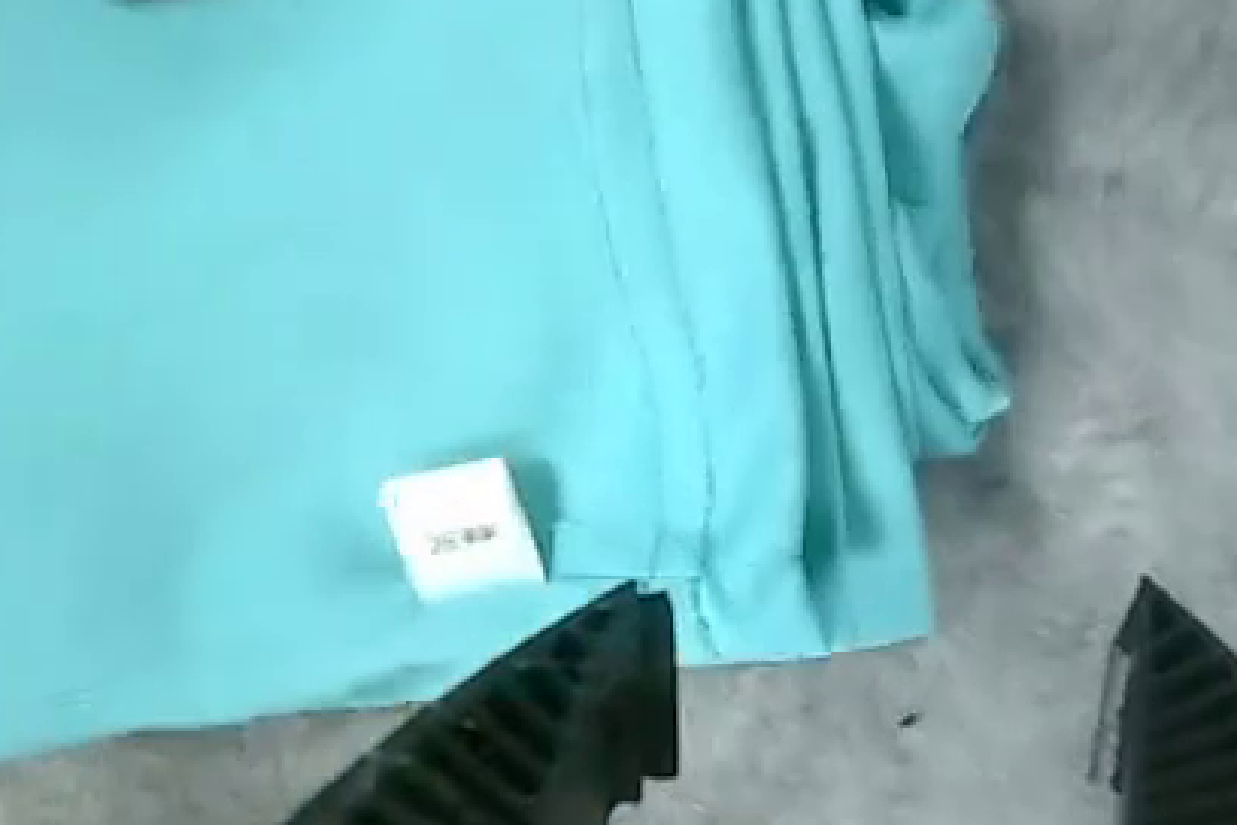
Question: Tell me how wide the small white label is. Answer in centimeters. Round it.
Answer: Roughly 2 centimeters.

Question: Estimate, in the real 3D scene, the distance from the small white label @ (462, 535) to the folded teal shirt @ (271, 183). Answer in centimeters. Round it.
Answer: Roughly 5 centimeters in a straight line.

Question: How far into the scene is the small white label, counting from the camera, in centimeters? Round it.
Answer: It's 18 centimeters away.

